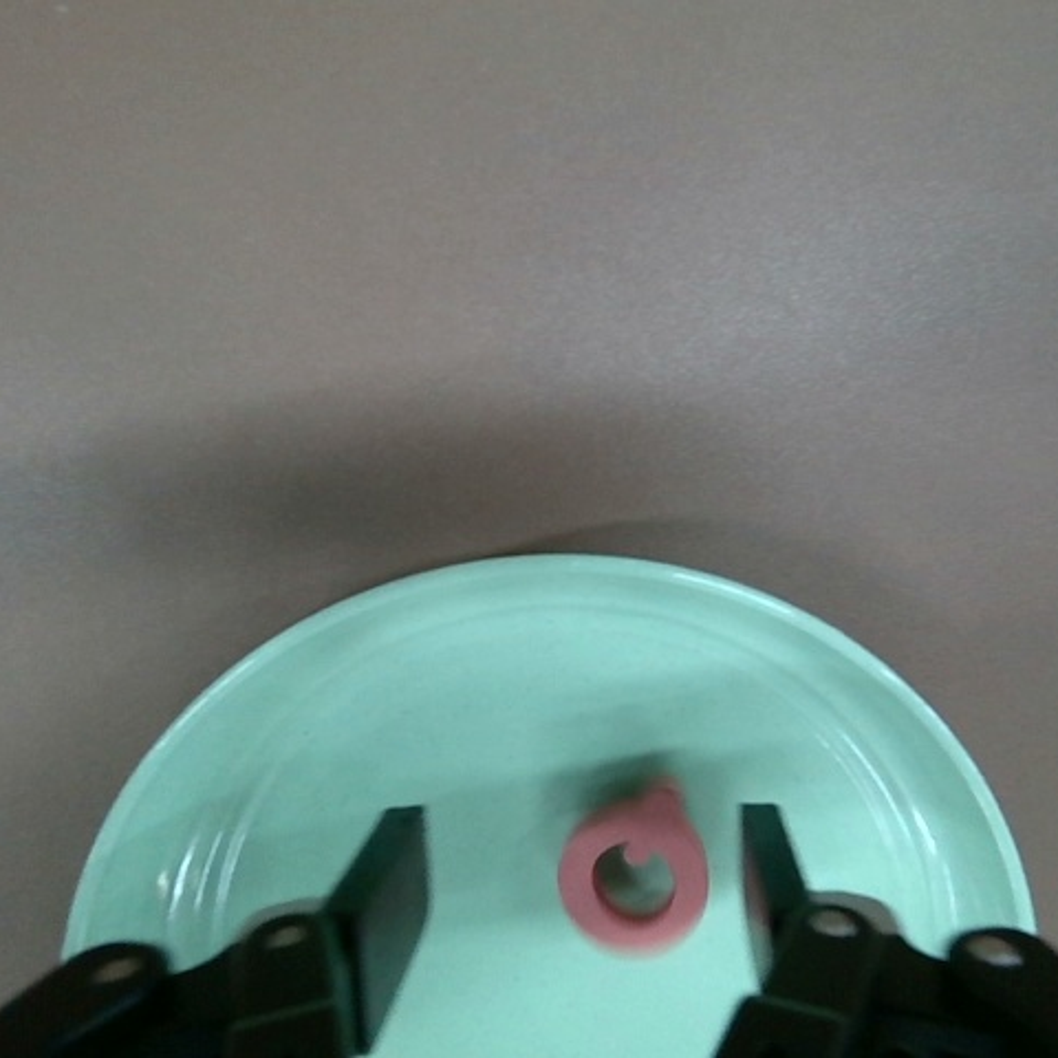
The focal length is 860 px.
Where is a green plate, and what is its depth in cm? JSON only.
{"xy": [483, 693], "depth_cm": 17.8}
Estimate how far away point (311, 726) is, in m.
0.176
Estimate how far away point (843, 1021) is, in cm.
8.8
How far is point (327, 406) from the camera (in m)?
0.175
